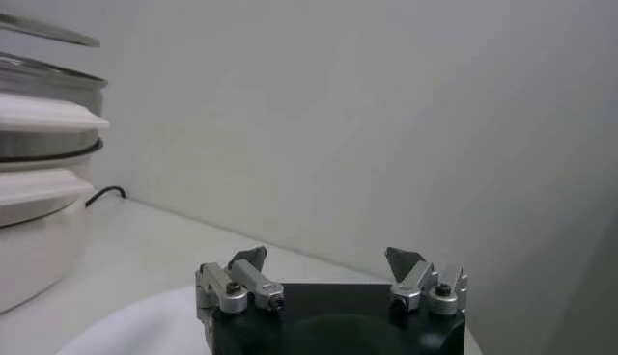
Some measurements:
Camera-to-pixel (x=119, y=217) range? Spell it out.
Five hundred twenty-nine millimetres

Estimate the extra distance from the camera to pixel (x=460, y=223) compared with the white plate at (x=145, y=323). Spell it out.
Two hundred fifteen millimetres

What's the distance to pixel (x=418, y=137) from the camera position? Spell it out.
Four hundred ninety-three millimetres

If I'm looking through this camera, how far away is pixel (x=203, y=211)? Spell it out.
Five hundred eighty-five millimetres

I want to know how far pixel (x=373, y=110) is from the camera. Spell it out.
Four hundred ninety-eight millimetres

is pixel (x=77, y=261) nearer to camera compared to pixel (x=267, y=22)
Yes

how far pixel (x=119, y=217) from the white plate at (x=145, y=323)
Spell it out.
Three hundred three millimetres

